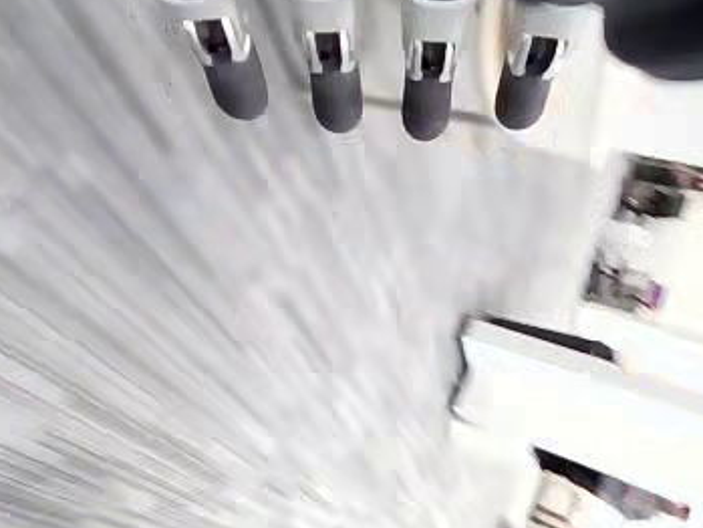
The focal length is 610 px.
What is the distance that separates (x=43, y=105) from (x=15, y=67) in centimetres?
5.7

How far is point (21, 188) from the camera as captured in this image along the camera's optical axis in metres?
0.794

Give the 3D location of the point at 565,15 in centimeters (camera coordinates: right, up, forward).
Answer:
(6.1, 7.1, 16.5)

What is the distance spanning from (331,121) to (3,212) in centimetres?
76.2

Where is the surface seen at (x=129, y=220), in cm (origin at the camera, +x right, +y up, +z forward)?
(-32.3, 6.5, 93.4)

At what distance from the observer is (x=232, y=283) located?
1.135 meters

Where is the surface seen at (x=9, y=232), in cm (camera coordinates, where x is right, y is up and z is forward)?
(-41.9, 4.0, 80.0)

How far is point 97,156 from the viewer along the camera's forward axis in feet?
2.834

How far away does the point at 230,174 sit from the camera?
105.3cm

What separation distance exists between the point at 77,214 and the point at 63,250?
5.2cm

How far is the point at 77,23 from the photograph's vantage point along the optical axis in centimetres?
77.6

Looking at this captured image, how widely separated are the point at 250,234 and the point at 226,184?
121 millimetres

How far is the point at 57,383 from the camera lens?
92.4cm

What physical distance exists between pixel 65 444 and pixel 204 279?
0.313 metres

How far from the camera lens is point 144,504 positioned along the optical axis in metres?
1.115

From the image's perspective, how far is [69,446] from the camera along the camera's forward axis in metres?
0.968

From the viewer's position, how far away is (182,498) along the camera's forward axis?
1.189 meters
